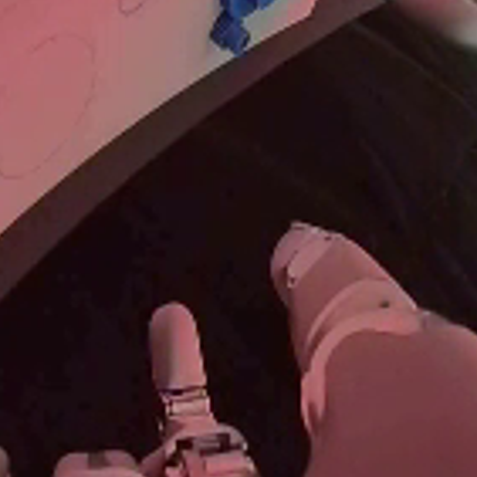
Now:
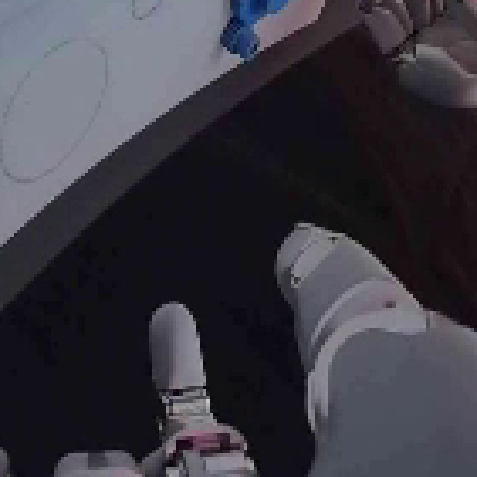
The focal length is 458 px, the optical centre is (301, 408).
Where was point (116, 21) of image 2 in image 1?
[103, 17]
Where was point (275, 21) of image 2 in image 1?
[266, 17]
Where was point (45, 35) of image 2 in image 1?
[31, 31]
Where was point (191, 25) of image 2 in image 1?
[179, 20]
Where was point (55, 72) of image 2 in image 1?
[42, 68]
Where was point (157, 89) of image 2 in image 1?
[146, 85]
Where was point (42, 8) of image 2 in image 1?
[27, 5]
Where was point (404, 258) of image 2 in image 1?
[401, 255]
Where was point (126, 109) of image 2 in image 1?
[116, 105]
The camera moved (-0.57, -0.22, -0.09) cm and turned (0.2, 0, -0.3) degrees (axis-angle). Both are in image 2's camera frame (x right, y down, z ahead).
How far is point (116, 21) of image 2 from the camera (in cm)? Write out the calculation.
Same point in image 1: (103, 17)
Lens distortion: too large to triangulate
Depth by eye ≈ 16.9 cm
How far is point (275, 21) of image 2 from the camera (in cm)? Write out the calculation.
Same point in image 1: (266, 17)
Lens distortion: too large to triangulate
Depth by eye ≈ 31.8 cm
